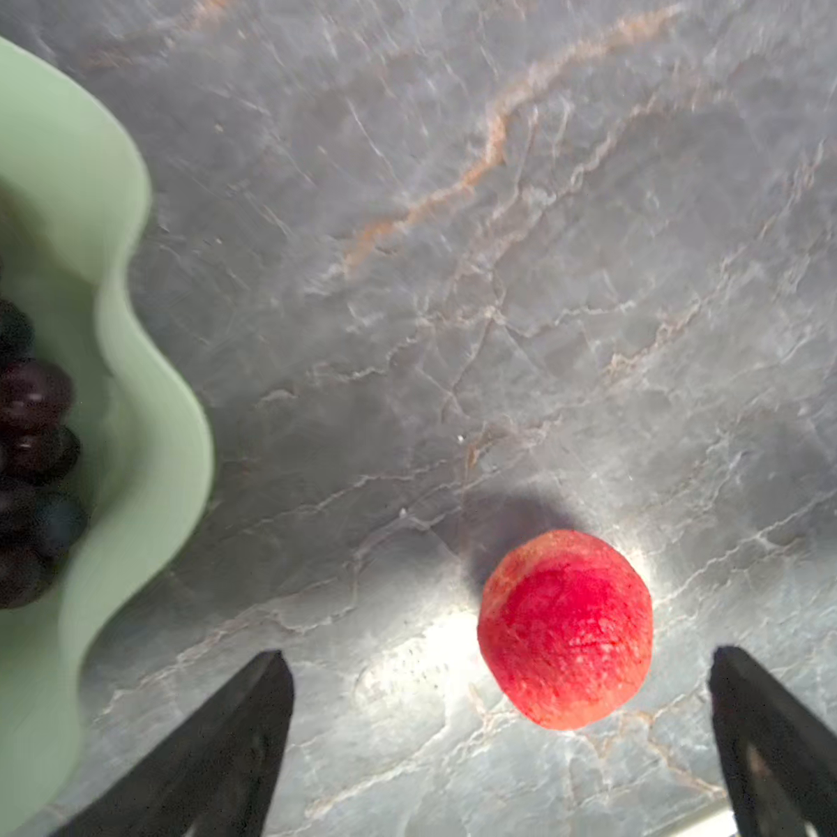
If the red apple stays perfectly still, does the gripper have to move to the right to line up with it? Yes or no? Answer: Yes.
Would the gripper's fingertips stop short of the red apple on a forward move of 8 centimetres? Yes or no? Answer: No.
